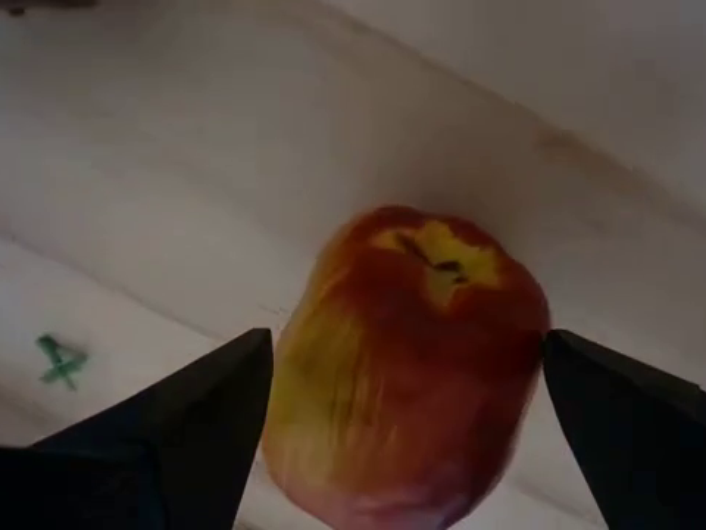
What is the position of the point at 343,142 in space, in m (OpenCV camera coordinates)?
(-0.003, -0.037, 0.145)

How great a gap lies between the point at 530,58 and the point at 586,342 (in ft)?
0.241

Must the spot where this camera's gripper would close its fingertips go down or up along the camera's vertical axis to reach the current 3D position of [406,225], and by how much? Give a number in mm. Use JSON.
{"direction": "up", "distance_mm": 31}

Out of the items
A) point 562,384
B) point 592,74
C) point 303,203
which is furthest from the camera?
point 303,203

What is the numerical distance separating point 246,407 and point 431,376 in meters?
0.045

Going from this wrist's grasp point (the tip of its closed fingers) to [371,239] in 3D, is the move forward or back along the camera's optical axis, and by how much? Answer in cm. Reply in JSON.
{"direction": "forward", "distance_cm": 2.4}

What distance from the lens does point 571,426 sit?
0.307 feet

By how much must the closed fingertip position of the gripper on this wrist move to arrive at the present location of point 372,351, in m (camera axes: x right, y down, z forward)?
(-0.011, 0.001, 0.006)

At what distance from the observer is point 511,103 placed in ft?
0.415

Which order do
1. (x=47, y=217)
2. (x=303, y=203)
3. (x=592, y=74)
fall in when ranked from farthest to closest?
(x=47, y=217)
(x=303, y=203)
(x=592, y=74)

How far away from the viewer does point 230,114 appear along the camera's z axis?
15.1cm

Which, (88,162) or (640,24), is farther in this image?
(88,162)

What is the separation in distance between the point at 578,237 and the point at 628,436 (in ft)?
0.255

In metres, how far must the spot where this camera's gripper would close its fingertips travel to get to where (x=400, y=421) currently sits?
0.018

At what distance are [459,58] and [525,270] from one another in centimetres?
6.1

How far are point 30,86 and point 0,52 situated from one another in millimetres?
12

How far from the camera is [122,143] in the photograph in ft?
0.549

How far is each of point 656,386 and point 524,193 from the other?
7.6cm

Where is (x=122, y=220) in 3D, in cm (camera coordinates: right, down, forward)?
(-8.7, -1.7, 18.5)

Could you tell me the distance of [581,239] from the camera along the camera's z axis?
140 millimetres

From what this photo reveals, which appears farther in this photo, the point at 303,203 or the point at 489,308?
the point at 303,203

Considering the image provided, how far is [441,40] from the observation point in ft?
0.405

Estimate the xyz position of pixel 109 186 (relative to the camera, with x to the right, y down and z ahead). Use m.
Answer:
(-0.089, -0.029, 0.178)

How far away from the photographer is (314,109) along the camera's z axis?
14.3 cm

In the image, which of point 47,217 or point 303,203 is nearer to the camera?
point 303,203

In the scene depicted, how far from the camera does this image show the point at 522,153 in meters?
0.132

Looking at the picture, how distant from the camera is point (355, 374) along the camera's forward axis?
0.114 metres
